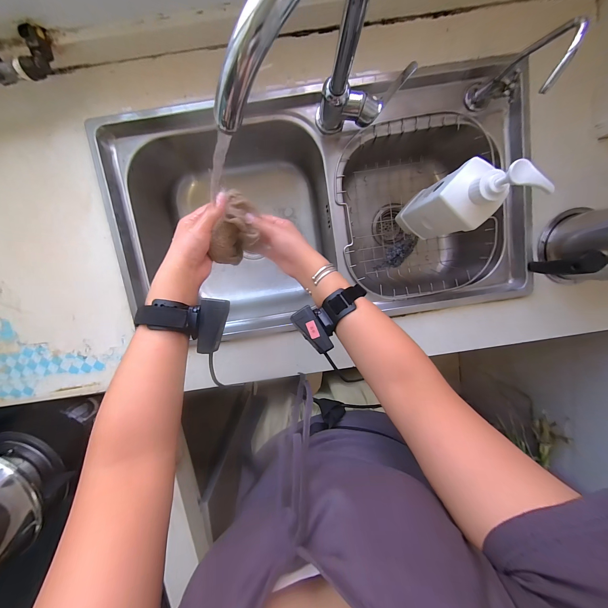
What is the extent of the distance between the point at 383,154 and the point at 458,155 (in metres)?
0.14

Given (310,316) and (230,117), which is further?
(310,316)

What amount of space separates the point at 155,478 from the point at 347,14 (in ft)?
1.59

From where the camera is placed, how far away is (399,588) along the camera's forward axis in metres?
0.14

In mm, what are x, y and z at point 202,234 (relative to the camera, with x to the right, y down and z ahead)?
(-133, -91, 337)

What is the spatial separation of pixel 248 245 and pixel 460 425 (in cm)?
33.9

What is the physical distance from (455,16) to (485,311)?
498 millimetres

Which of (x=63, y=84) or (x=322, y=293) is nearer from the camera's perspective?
(x=322, y=293)

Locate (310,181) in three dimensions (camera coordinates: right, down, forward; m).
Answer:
(0.016, -0.281, 0.589)

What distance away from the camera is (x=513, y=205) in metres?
0.47

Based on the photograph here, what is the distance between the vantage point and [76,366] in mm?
498

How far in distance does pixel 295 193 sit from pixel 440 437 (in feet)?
1.84

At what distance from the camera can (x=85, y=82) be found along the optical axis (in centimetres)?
43.0

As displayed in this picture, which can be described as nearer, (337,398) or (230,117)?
(230,117)

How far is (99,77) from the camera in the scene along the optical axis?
43.3 cm

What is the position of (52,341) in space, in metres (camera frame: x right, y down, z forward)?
(-0.479, 0.072, 0.491)

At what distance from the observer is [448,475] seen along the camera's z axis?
20.8cm

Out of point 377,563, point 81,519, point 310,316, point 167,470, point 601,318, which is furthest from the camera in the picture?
point 601,318

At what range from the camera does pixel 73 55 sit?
400 millimetres

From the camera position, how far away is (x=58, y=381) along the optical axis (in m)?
0.51

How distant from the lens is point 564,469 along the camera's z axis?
2.754 ft

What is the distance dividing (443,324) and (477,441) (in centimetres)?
32.6

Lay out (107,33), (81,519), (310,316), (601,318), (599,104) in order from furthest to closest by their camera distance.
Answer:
(601,318) → (599,104) → (107,33) → (310,316) → (81,519)
